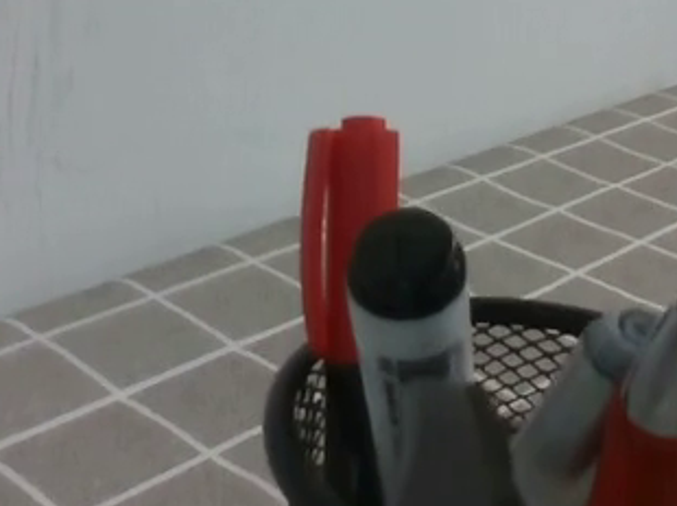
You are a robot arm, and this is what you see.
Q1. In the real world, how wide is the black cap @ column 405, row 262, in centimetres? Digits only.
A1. 1.4

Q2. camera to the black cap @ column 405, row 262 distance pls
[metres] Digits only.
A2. 0.163

